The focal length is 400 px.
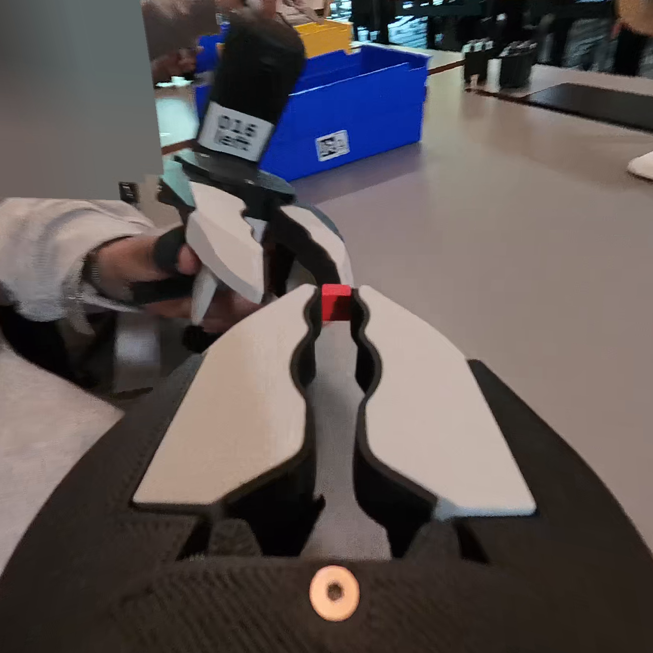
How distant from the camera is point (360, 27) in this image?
3922 mm

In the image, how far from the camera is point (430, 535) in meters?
0.061

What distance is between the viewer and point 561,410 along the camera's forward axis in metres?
0.227

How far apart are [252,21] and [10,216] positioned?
0.245m

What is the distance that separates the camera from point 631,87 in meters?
0.574

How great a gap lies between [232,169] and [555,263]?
0.256m

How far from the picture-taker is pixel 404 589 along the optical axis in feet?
0.170

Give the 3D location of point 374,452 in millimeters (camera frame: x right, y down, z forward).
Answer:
(9, 23, 74)

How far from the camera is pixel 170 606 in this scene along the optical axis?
0.051 m

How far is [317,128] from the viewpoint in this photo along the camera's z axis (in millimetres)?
494

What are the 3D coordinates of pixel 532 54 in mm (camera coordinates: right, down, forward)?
(334, -440, 630)

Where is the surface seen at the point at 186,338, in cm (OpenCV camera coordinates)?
(-10.4, 0.9, 30.6)

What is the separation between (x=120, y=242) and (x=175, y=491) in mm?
274

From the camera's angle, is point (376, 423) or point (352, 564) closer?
point (352, 564)

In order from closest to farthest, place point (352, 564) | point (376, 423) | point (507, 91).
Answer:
point (352, 564) → point (376, 423) → point (507, 91)

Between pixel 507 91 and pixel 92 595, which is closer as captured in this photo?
pixel 92 595

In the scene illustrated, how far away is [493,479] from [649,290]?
0.966 feet

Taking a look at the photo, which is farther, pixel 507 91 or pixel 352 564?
pixel 507 91

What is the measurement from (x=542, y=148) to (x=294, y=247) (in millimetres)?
422

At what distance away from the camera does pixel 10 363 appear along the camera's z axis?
301 millimetres

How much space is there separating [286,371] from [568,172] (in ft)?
1.518

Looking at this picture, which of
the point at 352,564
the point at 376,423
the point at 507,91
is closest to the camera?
the point at 352,564

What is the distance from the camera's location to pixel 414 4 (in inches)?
105.13
